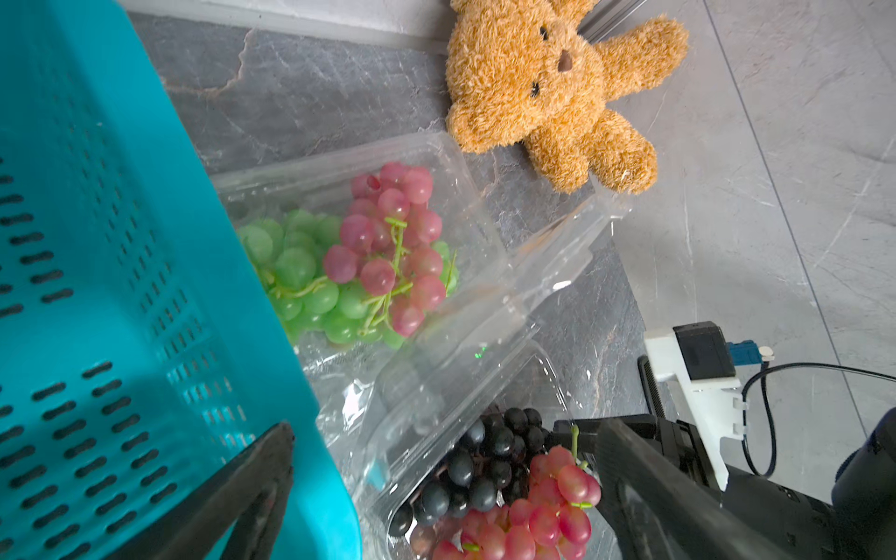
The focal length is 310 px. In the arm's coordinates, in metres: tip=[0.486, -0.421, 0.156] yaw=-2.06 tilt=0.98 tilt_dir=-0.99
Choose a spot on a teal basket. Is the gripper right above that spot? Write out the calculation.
Teal basket: pixel (150, 370)
Spot straight below the gripper: (324, 417)
Gap right in the picture ≈ -0.087 m
Gap up in the picture ≈ 0.023 m
Picture right, in the arm's axes = (cos(yaw), sin(yaw)) = (cos(-2.06), sin(-2.06)) = (-0.470, -0.883)
Picture up, in the arm's axes = (-sin(yaw), cos(yaw)) = (0.883, -0.470)
Move = gap right · picture right + gap up · picture up = -0.087 · (-0.470, -0.883) + 0.023 · (0.883, -0.470) = (0.061, 0.066) m
Goal = tip + move = (0.486, -0.421) + (0.061, 0.066) = (0.547, -0.355) m
Length of the move = √(0.061² + 0.066²) = 0.090 m
Lined up (within 0.02 m)? 0.090 ≥ 0.02, so no
